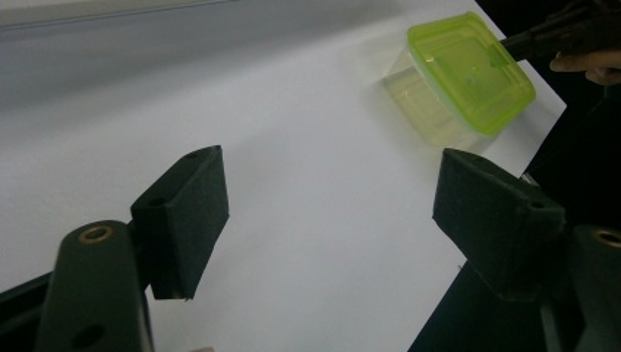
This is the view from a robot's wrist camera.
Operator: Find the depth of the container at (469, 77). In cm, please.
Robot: about 27cm
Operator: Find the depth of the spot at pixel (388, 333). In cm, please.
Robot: about 19cm
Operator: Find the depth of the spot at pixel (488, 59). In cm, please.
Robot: about 30cm
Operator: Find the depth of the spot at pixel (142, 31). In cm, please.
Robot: about 20cm
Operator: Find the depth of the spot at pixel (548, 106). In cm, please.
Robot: about 46cm
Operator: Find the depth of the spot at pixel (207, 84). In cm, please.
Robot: about 21cm
